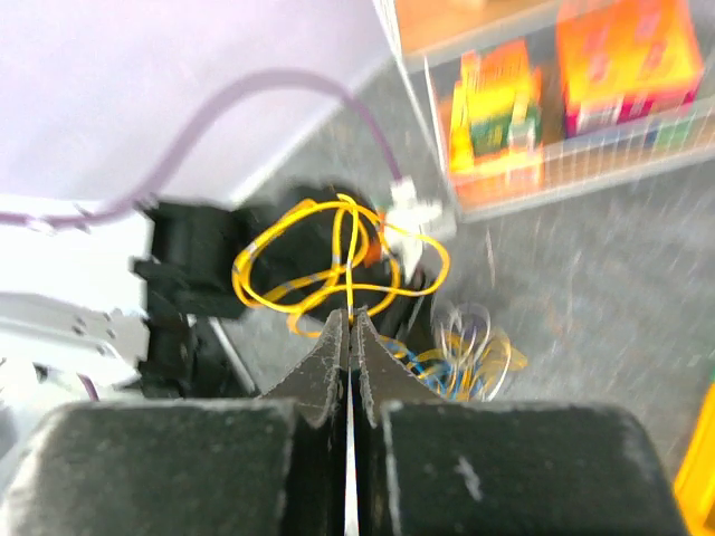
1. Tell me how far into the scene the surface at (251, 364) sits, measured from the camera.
56.4 centimetres
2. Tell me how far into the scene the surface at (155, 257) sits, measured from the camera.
28.6 centimetres
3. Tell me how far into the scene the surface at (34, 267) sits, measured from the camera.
27.4 centimetres
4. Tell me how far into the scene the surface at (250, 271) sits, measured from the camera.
30.4 centimetres
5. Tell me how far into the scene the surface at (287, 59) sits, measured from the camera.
68.0 centimetres
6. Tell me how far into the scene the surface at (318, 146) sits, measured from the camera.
69.4 centimetres
